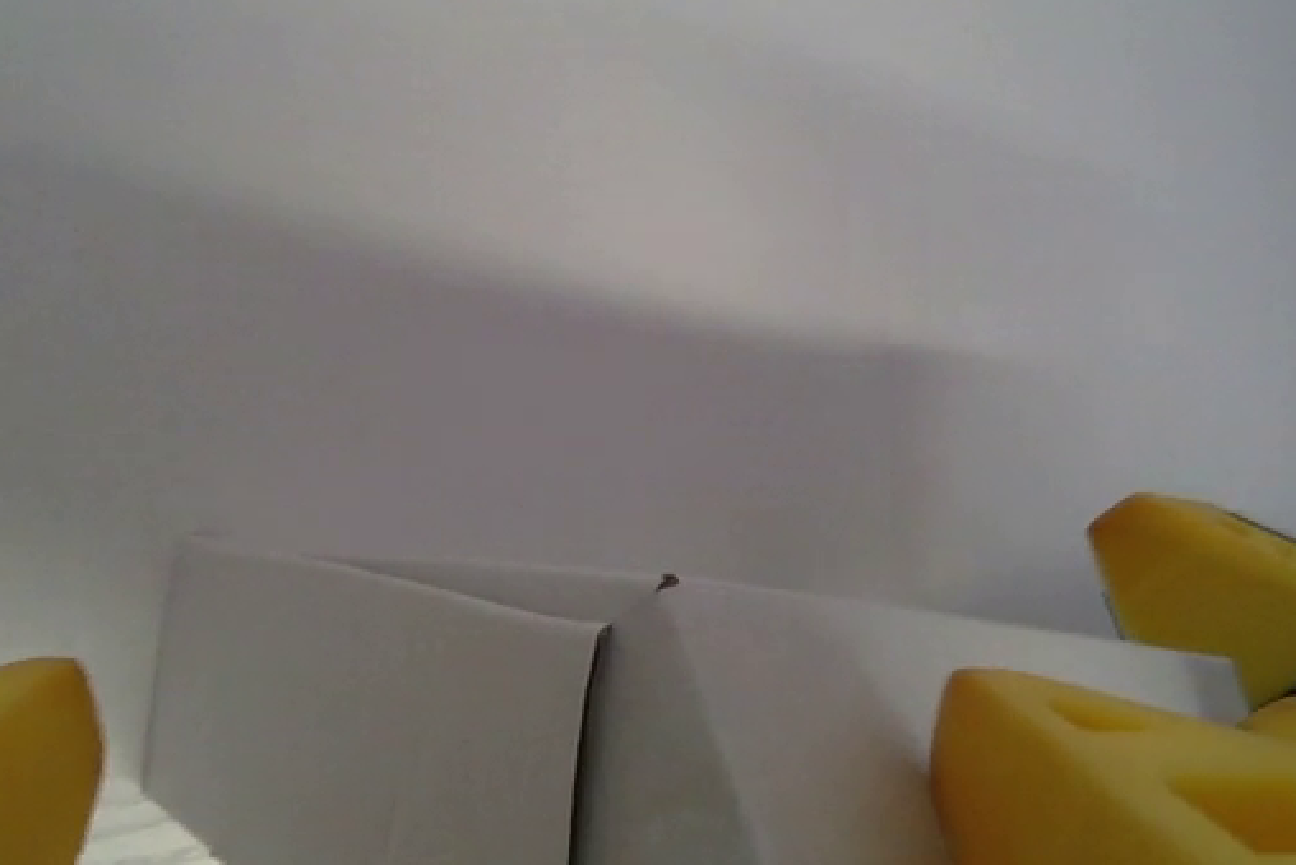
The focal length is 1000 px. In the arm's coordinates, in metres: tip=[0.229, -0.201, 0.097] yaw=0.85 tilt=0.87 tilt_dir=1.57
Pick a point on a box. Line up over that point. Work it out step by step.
Box: pixel (447, 769)
Going straight down, the gripper lands at: (535, 715)
Error right in the image ≈ -0.001 m
Error up in the image ≈ -0.008 m
Image right, in the arm's axes = (cos(yaw), sin(yaw)) = (cos(0.85), sin(0.85)) = (0.660, 0.751)
Image up, in the arm's axes = (-sin(yaw), cos(yaw)) = (-0.751, 0.660)
Move = error right * image right + error up * image up = -0.001 * (0.660, 0.751) + (-0.008) * (-0.751, 0.660) = (0.005, -0.006) m
Goal = tip + move = (0.229, -0.201) + (0.005, -0.006) = (0.234, -0.207) m
Distance to move = sqrt(0.005^2 + (-0.006)^2) = 0.008 m
Already lined up (within 0.02 m)? 0.008 < 0.02, so yes
